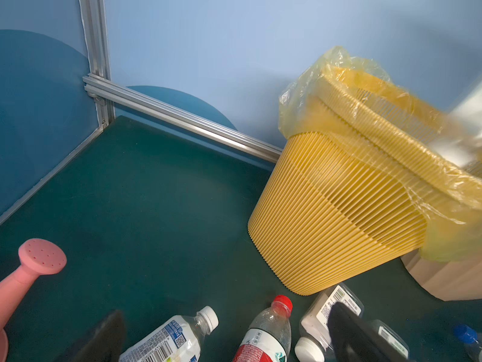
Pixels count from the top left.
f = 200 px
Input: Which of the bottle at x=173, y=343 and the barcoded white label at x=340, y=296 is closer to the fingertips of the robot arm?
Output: The bottle
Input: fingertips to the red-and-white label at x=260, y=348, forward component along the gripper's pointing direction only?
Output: 9.1 cm
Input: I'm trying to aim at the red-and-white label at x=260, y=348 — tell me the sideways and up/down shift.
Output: Right by 5.0 cm and down by 18.9 cm
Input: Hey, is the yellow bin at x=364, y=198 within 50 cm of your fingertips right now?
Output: Yes
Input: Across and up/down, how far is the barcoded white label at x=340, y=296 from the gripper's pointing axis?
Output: Right by 21.7 cm and down by 22.6 cm
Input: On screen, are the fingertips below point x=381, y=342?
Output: No
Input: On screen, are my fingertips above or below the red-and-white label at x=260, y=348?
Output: Above
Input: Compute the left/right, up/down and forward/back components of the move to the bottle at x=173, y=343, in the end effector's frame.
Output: Left by 5.7 cm, down by 16.7 cm and forward by 8.5 cm
